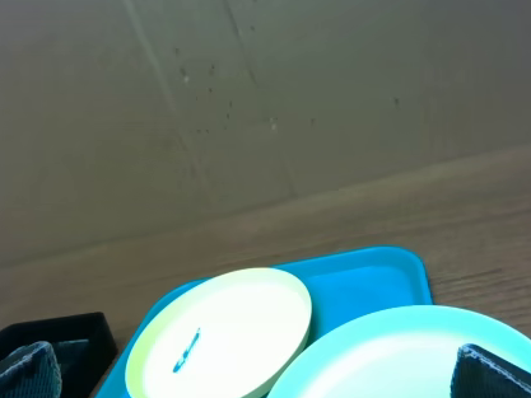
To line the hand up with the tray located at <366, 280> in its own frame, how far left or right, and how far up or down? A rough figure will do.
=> Right: 11 centimetres, down: 15 centimetres
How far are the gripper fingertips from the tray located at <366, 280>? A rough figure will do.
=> Approximately 32 centimetres
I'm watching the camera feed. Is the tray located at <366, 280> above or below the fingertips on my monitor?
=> Above
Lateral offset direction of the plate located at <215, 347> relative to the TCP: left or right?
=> Left
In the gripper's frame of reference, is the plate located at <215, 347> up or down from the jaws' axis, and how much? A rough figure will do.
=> Down: 20 centimetres
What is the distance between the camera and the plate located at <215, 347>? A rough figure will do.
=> Approximately 39 centimetres
